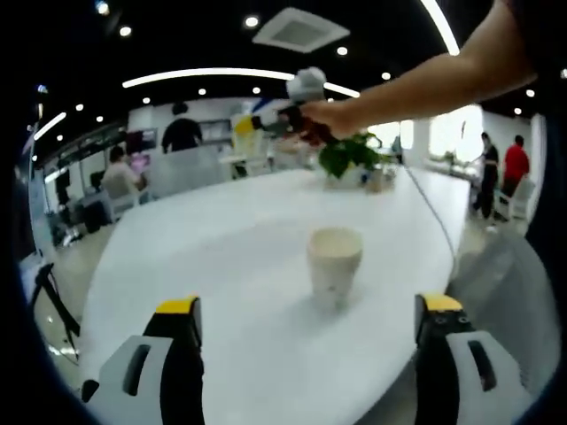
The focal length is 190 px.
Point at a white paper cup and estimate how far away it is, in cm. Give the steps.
Location: (335, 247)
Edge pixels: (310, 268), (357, 268)
Size in the image = 357 - 310 = 47 px
Actual size ≈ 5.8 cm
Distance from the camera = focal length * actual size / size in the image = 190 * 5.8 / 47 = 23.4 cm
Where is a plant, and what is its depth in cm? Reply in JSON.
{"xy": [351, 150], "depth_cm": 76.2}
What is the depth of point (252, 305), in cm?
26.3
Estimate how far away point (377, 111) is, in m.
0.278
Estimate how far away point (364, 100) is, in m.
0.278
